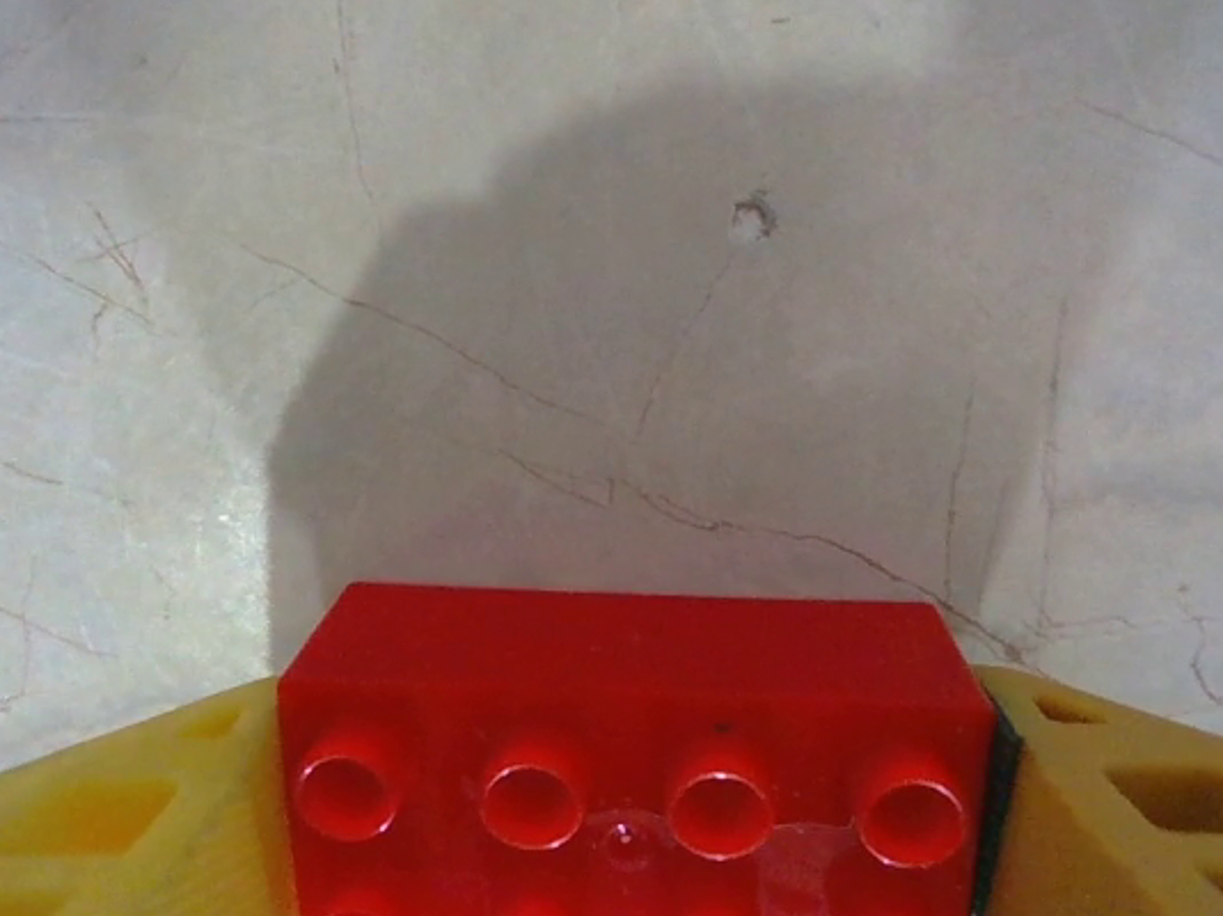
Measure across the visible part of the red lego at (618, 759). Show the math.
Actual size: about 6.2 cm
Edges: (285, 759), (985, 759)
Size in the image = 985 - 285 = 700 px
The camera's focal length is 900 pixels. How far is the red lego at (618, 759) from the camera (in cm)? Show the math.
Distance = focal length * actual size / size in the image = 900 * 6.2 / 700 = 8.0 cm
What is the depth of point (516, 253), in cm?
8.8
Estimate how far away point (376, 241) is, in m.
0.09
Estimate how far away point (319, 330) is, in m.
0.09
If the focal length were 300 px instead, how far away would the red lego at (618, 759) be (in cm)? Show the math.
Distance = focal length * actual size / size in the image = 300 * 6.2 / 700 = 2.7 cm
